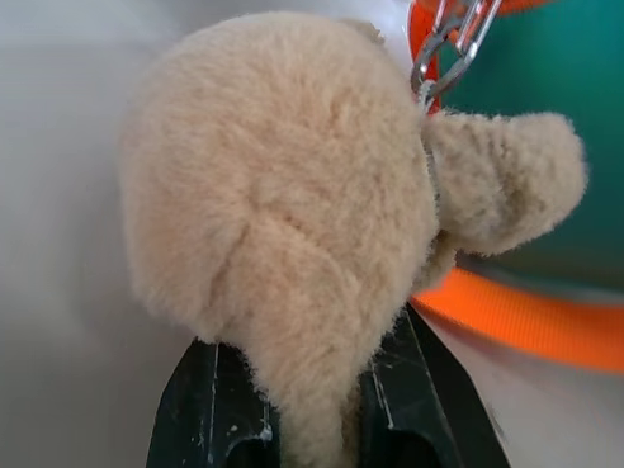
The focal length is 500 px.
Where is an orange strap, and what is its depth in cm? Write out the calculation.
Pixel: (543, 316)
Edges: (531, 353), (542, 296)
Apparent size = √((542 − 531)² + (353 − 296)²) = 58 px
True size ≈ 1.6 cm
Distance = focal length × true size / apparent size = 500 × 1.6 / 58 = 13.8 cm
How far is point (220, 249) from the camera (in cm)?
6.3
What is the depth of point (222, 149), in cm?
6.4
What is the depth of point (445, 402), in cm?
5.8
